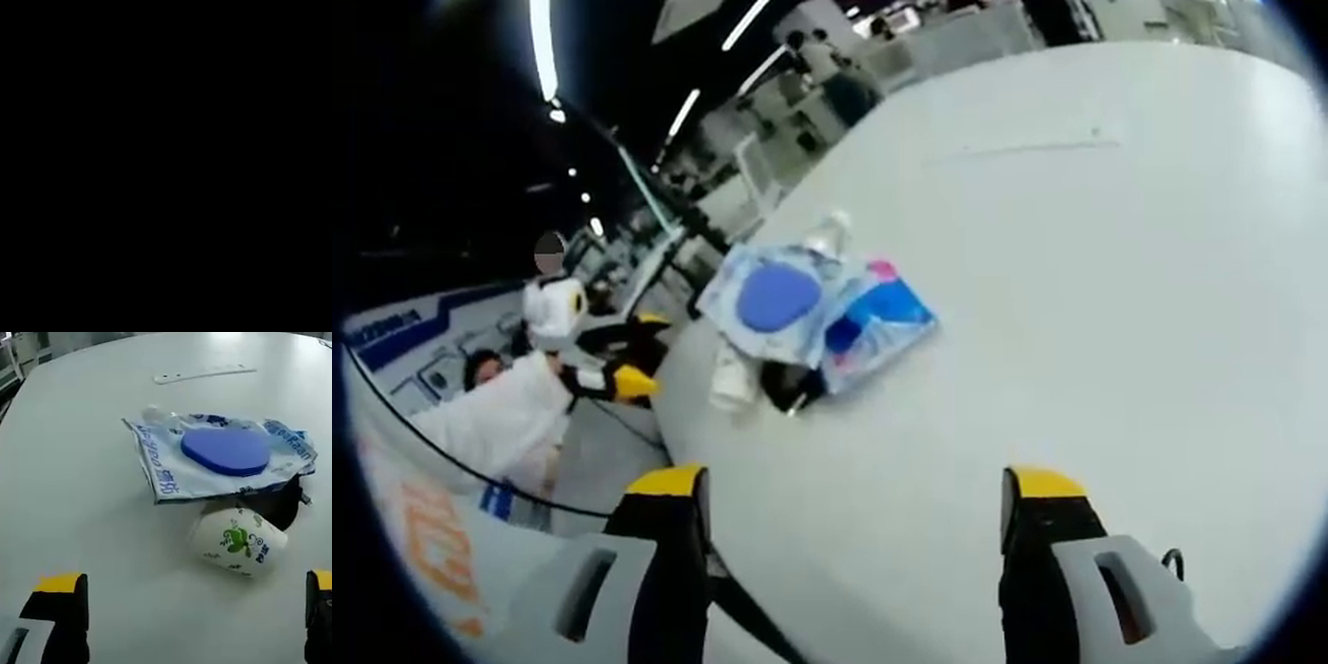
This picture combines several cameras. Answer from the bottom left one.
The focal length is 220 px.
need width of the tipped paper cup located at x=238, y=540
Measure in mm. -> 59
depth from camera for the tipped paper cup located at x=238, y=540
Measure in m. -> 0.179
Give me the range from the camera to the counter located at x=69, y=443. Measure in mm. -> 332
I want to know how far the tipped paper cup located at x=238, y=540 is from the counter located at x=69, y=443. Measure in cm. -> 32.8
